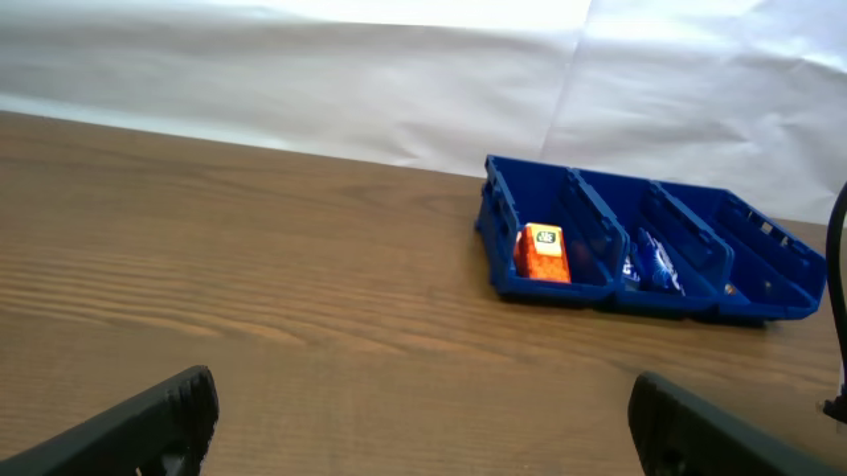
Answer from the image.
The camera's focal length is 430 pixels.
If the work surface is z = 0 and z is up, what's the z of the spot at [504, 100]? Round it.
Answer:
12 centimetres
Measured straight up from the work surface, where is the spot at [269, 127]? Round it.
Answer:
3 centimetres
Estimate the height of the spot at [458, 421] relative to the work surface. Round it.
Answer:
0 centimetres
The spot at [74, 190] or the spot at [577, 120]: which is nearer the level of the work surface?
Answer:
the spot at [74, 190]
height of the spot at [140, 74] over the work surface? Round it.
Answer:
8 centimetres
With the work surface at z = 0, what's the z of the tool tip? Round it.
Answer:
17 centimetres
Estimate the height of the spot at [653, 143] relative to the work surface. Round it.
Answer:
9 centimetres
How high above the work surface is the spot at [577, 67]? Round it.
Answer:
17 centimetres
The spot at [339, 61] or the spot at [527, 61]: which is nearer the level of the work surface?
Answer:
the spot at [339, 61]
